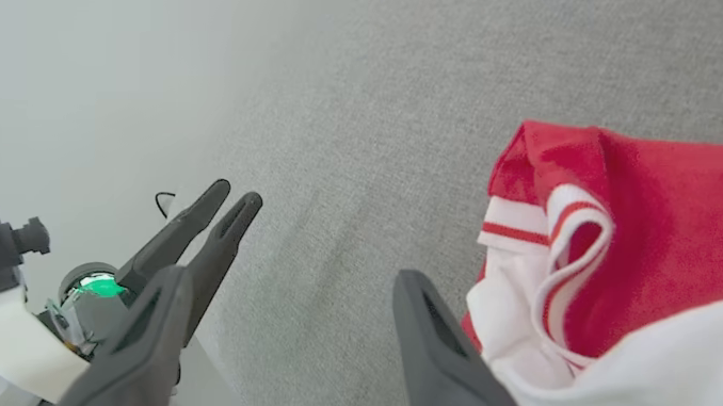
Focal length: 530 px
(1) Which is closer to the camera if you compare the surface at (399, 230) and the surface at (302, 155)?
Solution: The surface at (399, 230), I think.
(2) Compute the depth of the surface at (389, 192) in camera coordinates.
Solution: It's roughly 0.264 m from the lens.
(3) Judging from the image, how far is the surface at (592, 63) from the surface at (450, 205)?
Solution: The distance is about 0.079 m.
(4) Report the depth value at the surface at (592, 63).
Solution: Close to 0.220 m.
